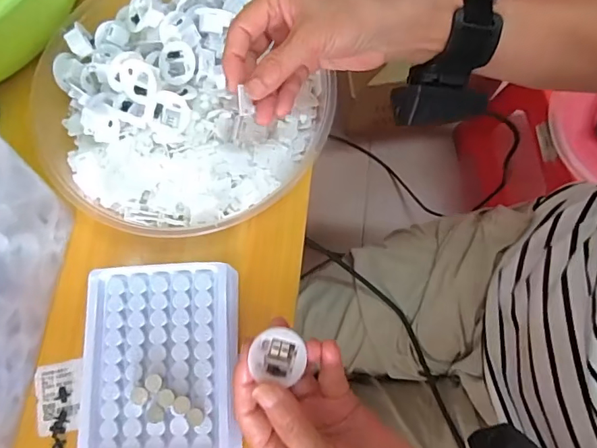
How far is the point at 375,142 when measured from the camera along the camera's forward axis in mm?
925

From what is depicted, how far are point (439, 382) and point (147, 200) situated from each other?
0.333 metres

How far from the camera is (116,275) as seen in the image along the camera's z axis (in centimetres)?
32.9

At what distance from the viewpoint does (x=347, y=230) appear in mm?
873

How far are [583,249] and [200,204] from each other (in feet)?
0.946

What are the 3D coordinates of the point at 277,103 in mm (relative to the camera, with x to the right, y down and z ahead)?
(-15, -84, 324)

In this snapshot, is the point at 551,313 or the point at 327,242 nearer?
the point at 551,313

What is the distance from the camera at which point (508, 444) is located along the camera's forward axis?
10.35 inches

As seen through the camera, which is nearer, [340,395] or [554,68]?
[340,395]

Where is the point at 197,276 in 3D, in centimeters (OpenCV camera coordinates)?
(-7.1, 3.7, 32.6)

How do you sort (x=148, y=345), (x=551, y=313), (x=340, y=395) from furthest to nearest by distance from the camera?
(x=551, y=313)
(x=148, y=345)
(x=340, y=395)

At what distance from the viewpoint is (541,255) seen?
14.87 inches

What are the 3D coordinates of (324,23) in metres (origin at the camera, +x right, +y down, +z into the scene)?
(0.016, -0.125, 0.290)

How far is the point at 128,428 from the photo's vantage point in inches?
11.90

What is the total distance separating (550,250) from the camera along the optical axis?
1.221ft

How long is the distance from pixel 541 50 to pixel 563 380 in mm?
236

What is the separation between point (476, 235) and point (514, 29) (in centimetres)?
17.9

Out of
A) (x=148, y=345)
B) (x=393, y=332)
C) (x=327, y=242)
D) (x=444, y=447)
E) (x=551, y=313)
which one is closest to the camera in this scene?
(x=148, y=345)

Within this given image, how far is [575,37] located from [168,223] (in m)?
0.311

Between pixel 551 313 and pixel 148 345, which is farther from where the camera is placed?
pixel 551 313

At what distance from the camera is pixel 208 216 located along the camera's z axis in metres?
0.351

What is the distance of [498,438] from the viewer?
10.49 inches

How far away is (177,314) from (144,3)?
240 mm
